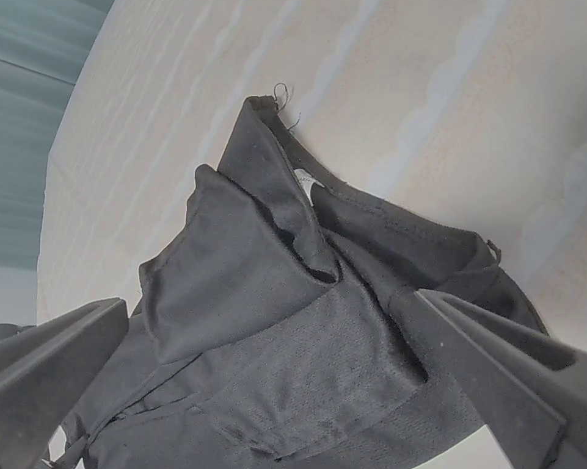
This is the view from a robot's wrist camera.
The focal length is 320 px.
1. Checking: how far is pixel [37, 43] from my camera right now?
~100.0 centimeters
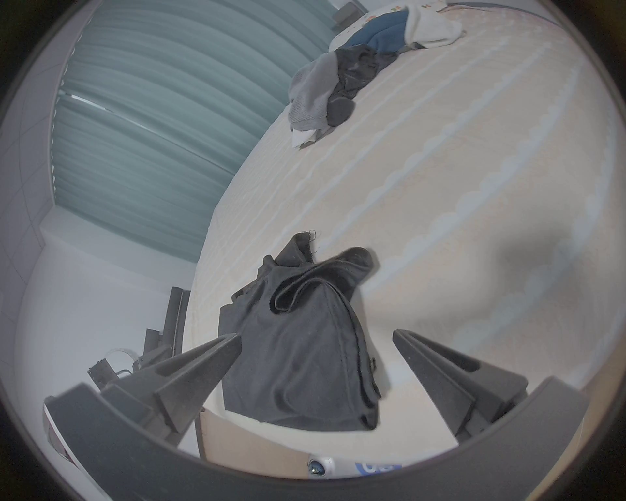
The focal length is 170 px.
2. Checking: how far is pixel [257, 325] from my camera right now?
~21.3 centimeters
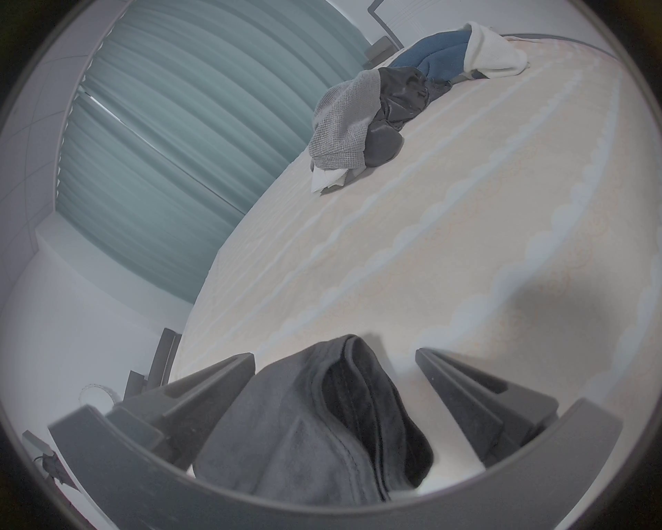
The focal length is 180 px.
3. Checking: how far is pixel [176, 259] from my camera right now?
~159.0 centimeters
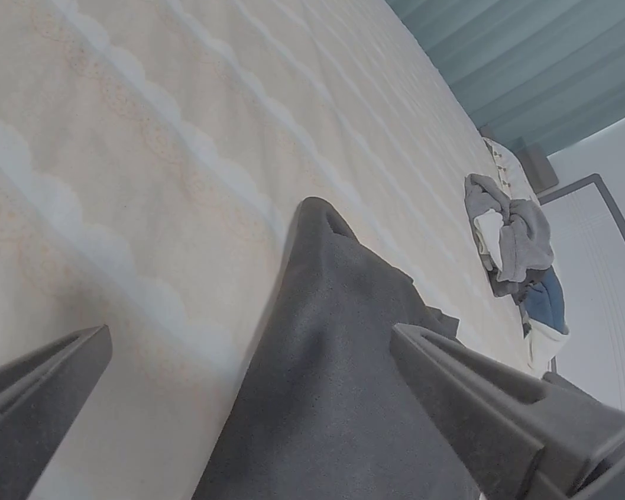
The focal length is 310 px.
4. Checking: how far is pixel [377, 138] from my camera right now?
~31.9 centimeters
